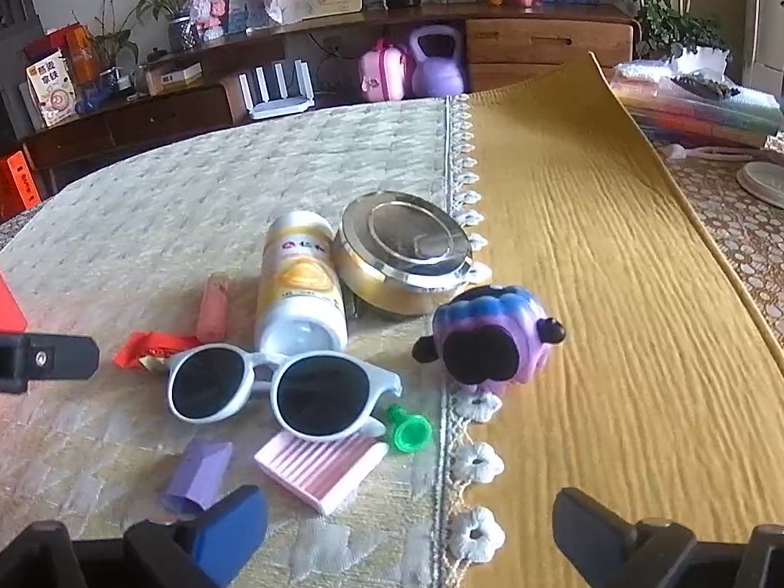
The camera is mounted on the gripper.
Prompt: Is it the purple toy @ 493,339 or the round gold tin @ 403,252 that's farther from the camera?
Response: round gold tin

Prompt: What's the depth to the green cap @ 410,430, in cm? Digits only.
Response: 22.8

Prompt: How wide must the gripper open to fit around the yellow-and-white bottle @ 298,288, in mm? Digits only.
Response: 40

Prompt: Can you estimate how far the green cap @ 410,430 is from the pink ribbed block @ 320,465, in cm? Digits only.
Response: 4.1

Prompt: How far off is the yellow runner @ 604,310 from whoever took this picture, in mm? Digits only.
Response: 284

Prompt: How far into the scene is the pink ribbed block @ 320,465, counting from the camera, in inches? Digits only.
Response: 8.6

